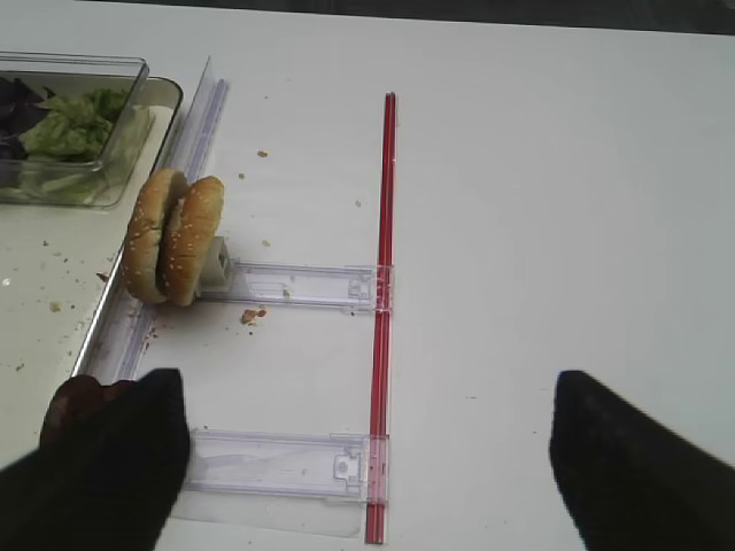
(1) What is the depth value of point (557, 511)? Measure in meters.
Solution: about 0.305 meters
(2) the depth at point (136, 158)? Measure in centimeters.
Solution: about 47.4 centimeters
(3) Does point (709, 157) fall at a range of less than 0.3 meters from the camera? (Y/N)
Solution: N
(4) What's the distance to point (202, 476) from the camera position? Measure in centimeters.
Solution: about 32.4 centimeters
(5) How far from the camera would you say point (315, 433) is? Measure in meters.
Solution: about 0.343 meters
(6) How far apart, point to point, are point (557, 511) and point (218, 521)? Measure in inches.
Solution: about 7.3 inches
